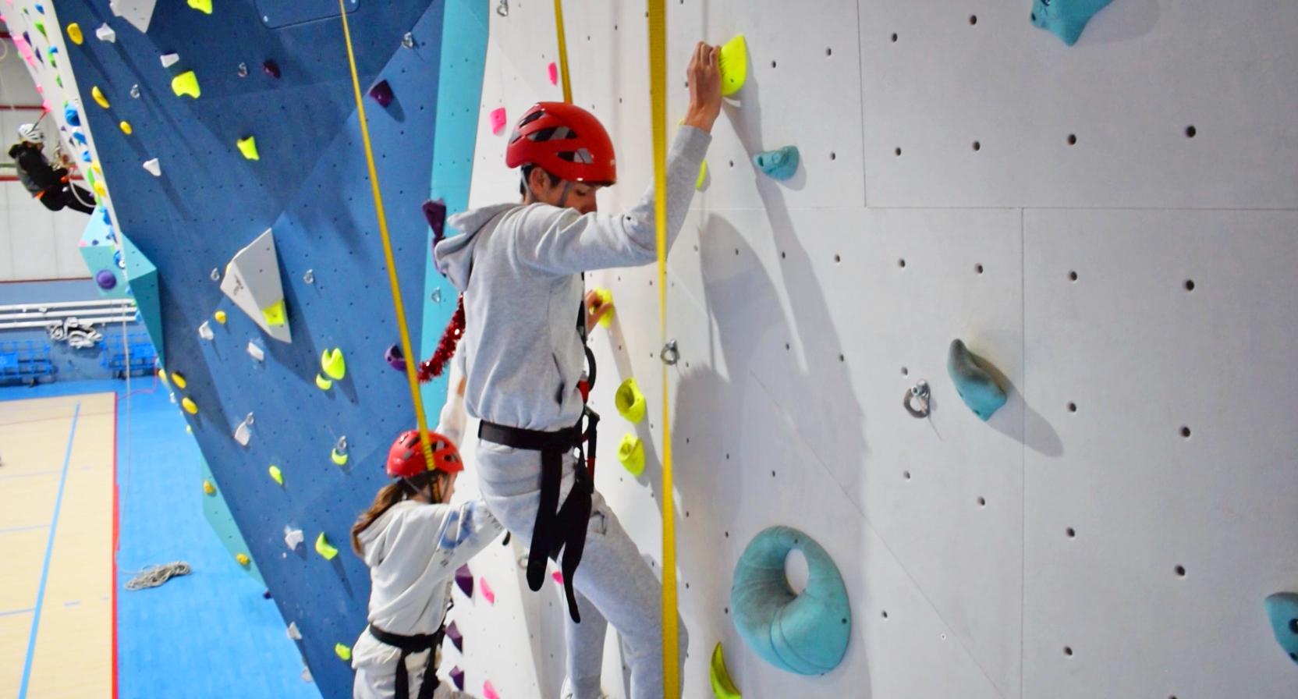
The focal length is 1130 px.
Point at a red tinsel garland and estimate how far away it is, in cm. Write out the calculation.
Pixel: (444, 345)
Endpoints: (424, 382), (463, 295)
Size in the image = sqrt((463 - 424)^2 + (382 - 295)^2) = 95 px
Real size: about 27.8 cm
Depth = focal length * real size / size in the image = 1130 * 27.8 / 95 = 330.7 cm
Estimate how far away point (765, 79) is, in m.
2.46
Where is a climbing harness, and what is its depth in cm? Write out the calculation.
Pixel: (582, 494)
Endpoints: (569, 613), (582, 304)
Size in the image = sqrt((582 - 569)^2 + (613 - 304)^2) = 309 px
Real size: about 78.2 cm
Depth = focal length * real size / size in the image = 1130 * 78.2 / 309 = 286.0 cm
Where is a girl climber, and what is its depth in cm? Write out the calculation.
Pixel: (414, 570)
Endpoints: (394, 698), (435, 433)
Size in the image = sqrt((435 - 394)^2 + (698 - 433)^2) = 268 px
Real size: about 86.4 cm
Depth = focal length * real size / size in the image = 1130 * 86.4 / 268 = 364.3 cm
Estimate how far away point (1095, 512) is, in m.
1.92
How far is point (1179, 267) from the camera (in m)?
1.77
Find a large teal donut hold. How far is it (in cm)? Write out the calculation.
Pixel: (787, 611)
Endpoints: (758, 534), (822, 673)
Size in the image = sqrt((822 - 758)^2 + (673 - 534)^2) = 153 px
Real size: about 33.9 cm
Depth = focal length * real size / size in the image = 1130 * 33.9 / 153 = 250.4 cm
